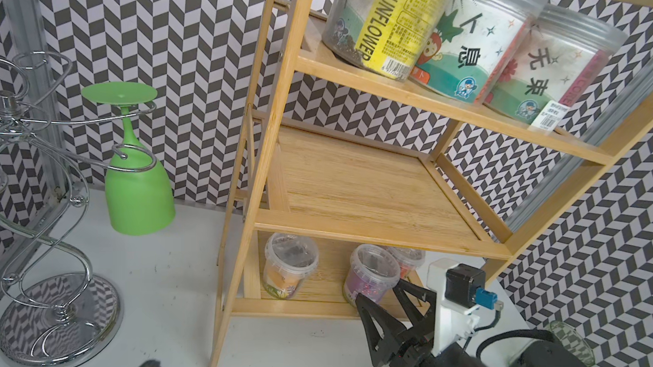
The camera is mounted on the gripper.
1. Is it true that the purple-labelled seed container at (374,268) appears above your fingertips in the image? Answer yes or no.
Yes.
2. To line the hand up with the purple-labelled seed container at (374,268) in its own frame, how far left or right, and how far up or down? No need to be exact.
To line the gripper up with the purple-labelled seed container at (374,268) in its own frame, it should move 12 cm right and 20 cm down.
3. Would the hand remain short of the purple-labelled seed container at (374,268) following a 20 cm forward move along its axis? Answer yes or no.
Yes.
